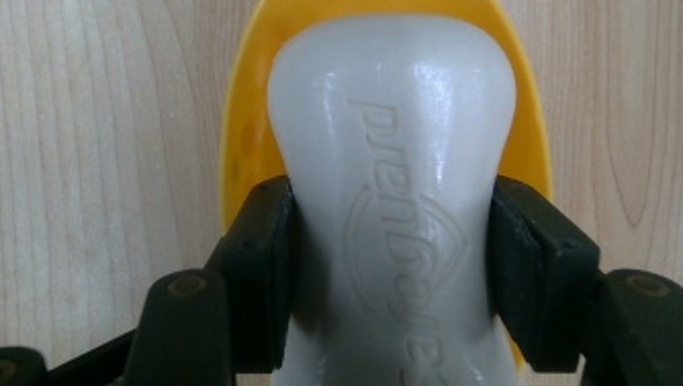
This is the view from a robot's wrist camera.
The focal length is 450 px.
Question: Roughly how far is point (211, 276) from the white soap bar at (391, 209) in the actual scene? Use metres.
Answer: 0.031

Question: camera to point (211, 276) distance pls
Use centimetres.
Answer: 7.1

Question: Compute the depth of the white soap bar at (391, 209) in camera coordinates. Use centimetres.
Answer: 7.7

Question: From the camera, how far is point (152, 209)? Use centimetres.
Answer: 15.7

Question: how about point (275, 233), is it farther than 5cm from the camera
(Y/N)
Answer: Y.

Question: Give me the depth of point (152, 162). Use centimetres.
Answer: 15.6

